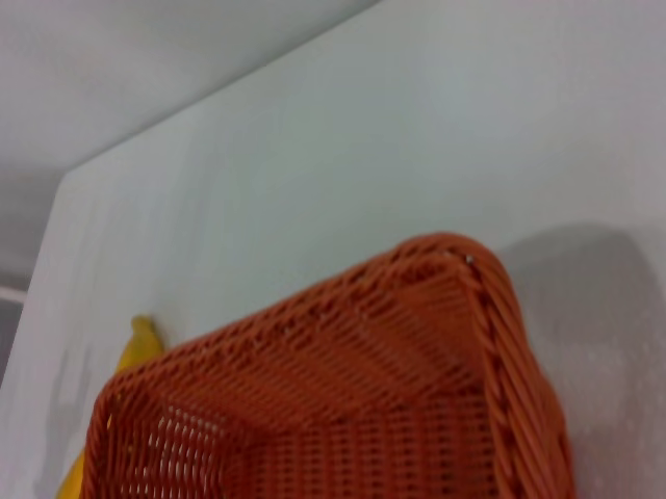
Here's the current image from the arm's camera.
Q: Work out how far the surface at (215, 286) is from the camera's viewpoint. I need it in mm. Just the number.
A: 481
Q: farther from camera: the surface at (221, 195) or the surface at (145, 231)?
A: surface at (145, 231)
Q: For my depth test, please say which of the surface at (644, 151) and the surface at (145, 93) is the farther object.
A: surface at (145, 93)
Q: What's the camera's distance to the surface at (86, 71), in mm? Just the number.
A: 579
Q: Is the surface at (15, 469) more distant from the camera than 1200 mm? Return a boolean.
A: false
